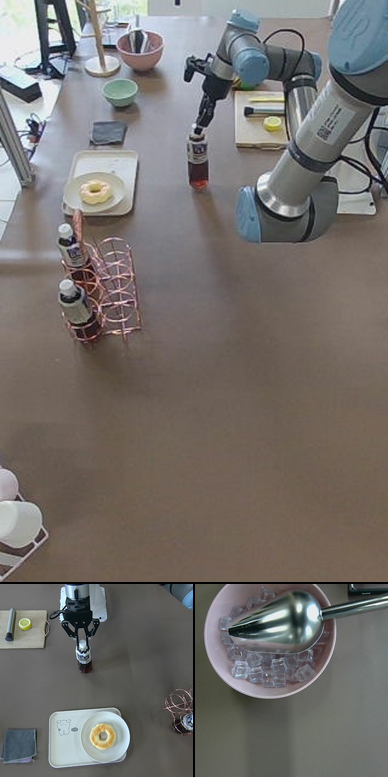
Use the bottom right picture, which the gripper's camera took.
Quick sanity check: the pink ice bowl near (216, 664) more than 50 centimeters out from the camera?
no
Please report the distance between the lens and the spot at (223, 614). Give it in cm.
about 31.0 centimeters
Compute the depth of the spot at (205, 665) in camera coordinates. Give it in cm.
about 39.0 centimeters
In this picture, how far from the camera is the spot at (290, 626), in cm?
about 26.4 centimeters
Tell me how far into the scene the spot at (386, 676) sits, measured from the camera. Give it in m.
about 0.353 meters
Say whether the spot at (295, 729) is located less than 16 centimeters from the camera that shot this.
no
